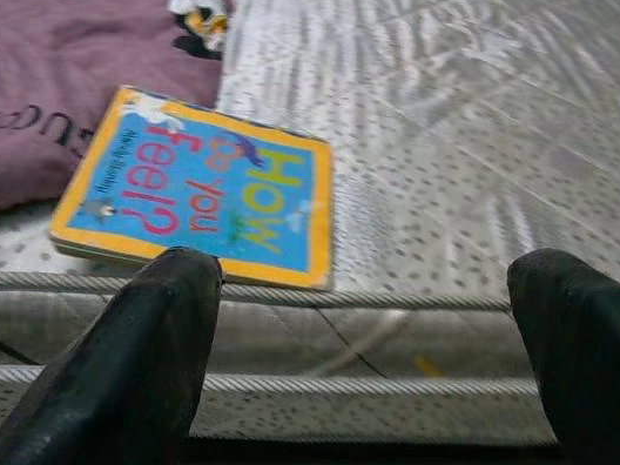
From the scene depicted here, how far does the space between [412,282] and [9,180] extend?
29.6cm

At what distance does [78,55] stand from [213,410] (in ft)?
1.147

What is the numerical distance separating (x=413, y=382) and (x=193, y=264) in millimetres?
318

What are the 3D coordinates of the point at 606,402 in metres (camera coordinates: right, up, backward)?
(0.044, -0.025, -0.068)

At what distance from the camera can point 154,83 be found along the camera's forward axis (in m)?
0.454

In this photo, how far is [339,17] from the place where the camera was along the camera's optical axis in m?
0.650

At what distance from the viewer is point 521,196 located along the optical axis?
444 millimetres

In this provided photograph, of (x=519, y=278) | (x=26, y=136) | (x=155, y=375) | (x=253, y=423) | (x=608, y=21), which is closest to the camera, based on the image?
(x=155, y=375)

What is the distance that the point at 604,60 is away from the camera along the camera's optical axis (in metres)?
0.664

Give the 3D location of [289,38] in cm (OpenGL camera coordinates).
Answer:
(-2.5, 24.0, -59.5)

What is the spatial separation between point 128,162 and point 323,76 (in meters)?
0.262

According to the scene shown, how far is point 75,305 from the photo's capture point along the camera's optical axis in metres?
0.333

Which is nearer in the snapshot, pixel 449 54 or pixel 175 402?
pixel 175 402

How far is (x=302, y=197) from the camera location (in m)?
0.404

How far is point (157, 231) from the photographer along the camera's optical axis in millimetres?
341

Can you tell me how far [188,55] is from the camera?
1.649 ft

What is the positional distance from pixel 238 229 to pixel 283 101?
19.7 centimetres

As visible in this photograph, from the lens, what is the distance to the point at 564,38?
0.697 meters

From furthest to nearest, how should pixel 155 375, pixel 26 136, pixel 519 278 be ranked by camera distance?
pixel 26 136
pixel 519 278
pixel 155 375

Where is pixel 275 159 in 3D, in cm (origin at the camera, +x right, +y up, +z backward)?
(-3.0, 6.4, -42.4)

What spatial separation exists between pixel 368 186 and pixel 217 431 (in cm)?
26.2

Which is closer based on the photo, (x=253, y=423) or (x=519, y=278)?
(x=519, y=278)

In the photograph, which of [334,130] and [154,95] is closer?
[154,95]
